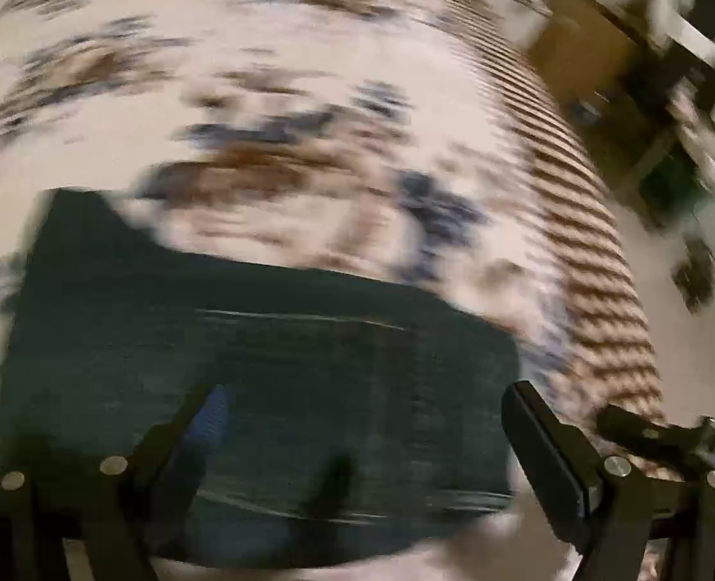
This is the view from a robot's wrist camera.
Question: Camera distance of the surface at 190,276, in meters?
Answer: Roughly 0.232 meters.

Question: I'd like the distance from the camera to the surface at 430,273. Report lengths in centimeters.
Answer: The camera is 29.8 centimeters from the surface at 430,273.

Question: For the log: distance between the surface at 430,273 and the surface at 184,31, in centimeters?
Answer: About 37.7 centimeters apart.

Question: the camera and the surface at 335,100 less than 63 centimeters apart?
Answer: Yes.

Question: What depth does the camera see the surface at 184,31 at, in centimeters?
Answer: Roughly 34.2 centimeters.

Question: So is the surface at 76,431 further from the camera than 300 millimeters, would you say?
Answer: No.

